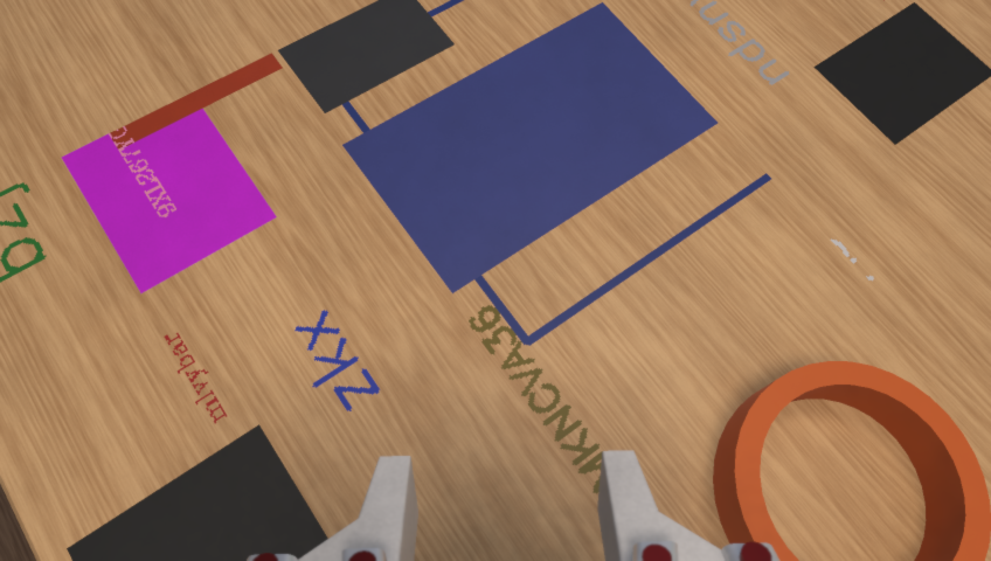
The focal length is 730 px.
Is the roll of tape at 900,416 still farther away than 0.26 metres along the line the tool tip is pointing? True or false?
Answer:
False.
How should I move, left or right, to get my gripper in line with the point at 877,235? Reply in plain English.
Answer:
Aligning the TCP with the point at 877,235 requires a shift to the right.
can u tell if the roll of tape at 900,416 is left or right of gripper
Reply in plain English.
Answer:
Measured against the claw, the roll of tape at 900,416 lies right.
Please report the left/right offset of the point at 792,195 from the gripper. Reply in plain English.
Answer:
The TCP must translate sideways to align with the point at 792,195, by 13.9 centimetres to the right.
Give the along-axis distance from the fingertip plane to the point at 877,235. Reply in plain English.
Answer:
The approach depth from the fingertips to the point at 877,235 is about 19.4 centimetres.
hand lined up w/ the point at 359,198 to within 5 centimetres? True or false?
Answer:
False.
